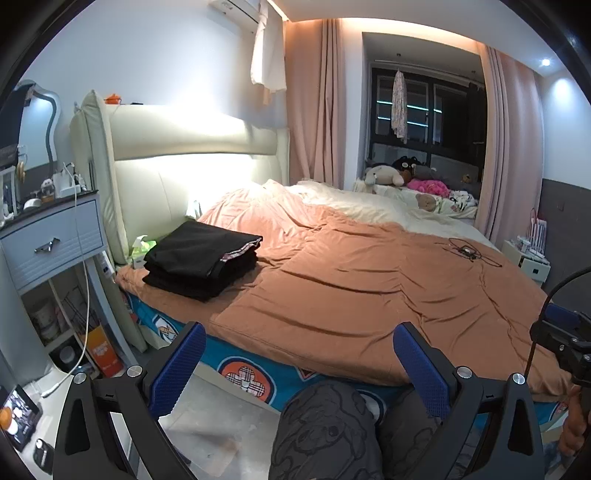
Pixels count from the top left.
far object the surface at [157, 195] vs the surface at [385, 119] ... the surface at [385, 119]
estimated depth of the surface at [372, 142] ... 2.39 meters
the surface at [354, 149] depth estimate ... 1.77 meters
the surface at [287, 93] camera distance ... 1.58 meters
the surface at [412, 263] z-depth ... 0.75 meters
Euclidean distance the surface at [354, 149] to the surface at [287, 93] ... 0.77 meters
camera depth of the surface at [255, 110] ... 1.42 meters
